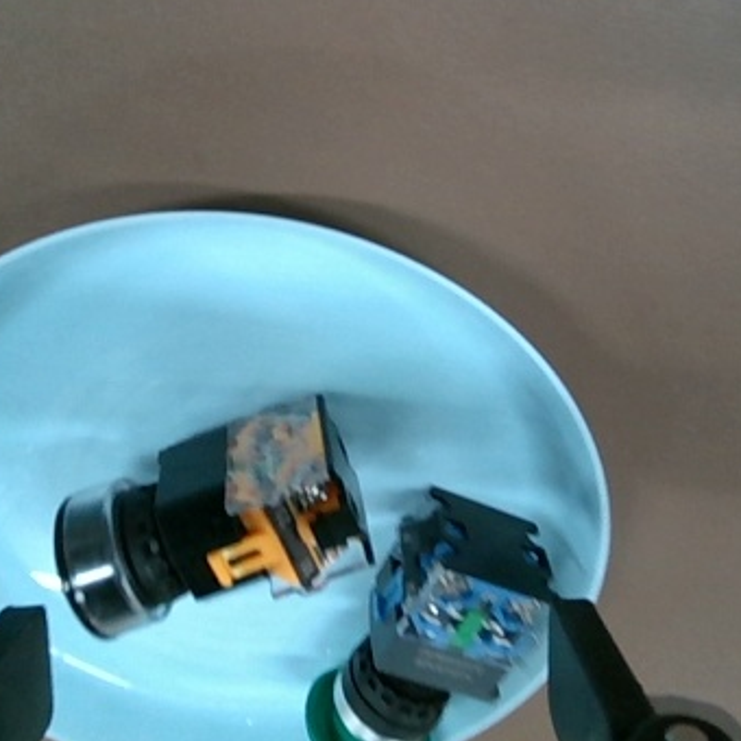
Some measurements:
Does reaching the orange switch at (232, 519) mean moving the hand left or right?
left
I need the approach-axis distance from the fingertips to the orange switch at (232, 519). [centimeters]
1.8
